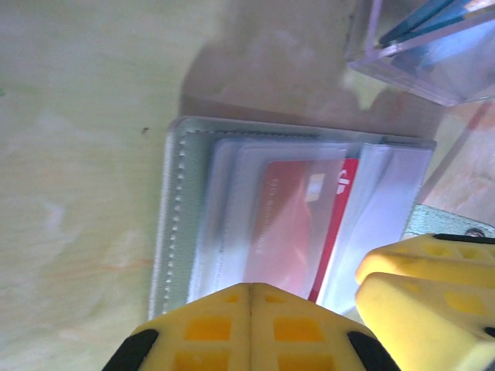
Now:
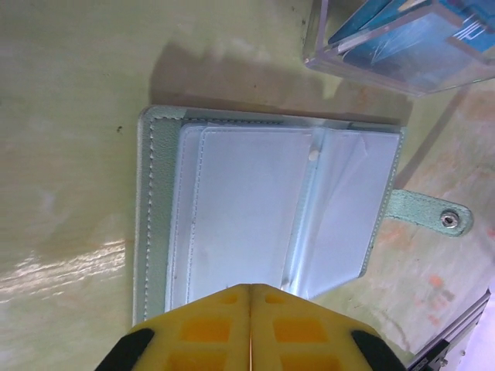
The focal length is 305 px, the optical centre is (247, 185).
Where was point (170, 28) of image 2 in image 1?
[212, 14]
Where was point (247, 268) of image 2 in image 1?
hidden
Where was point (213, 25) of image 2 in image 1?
[258, 14]
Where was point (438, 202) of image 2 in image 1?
[462, 220]
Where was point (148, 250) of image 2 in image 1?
[168, 273]
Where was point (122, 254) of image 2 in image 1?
[139, 277]
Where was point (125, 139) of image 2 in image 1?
[151, 143]
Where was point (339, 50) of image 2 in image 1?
[389, 51]
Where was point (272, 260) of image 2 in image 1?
[298, 281]
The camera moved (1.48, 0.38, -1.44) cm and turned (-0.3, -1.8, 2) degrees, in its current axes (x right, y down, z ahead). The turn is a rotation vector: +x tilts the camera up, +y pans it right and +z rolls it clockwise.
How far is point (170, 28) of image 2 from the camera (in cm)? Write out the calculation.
In image 1: (212, 14)
Lens distortion: small
Corrected for the turn = (212, 14) rotated by (0.3, 1.8, -2) degrees = (216, 14)
Parallax in x = 216 − 170 = 46 px
Pixels from centre = 216 − 247 = -31 px
Depth = (focal length × move right − pixels from centre × move ahead) ÷ parallax = (305 × 1.48 − (-31) × (-1.44)) ÷ 46 = (451.4 − 44.64) ÷ 46 = 406.76 ÷ 46 = 8.8 cm
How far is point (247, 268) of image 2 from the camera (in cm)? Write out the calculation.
In image 1: hidden, so can't triangulate
Depth by eye ≈ 13.1 cm
